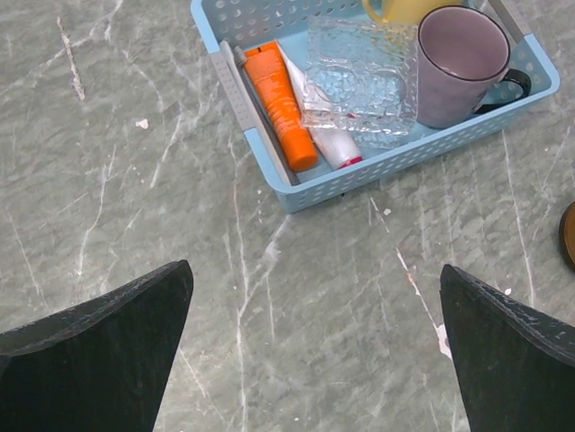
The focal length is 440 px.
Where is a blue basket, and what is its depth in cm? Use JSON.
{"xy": [253, 11], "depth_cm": 43.3}
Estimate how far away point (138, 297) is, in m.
0.110
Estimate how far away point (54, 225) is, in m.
0.395
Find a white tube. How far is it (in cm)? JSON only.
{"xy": [334, 141], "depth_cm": 42.1}
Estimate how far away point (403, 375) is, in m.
0.394
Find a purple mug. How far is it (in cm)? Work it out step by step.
Pixel: (466, 53)
Edge pixels: (418, 77), (508, 42)
Span in pixels = √((508 − 418)² + (77 − 42)²) = 97 px
True span ≈ 9.1 cm
Depth = focal length × true span / span in pixels = 440 × 9.1 / 97 = 41.3 cm
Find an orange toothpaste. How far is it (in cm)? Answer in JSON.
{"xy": [265, 65], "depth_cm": 44.4}
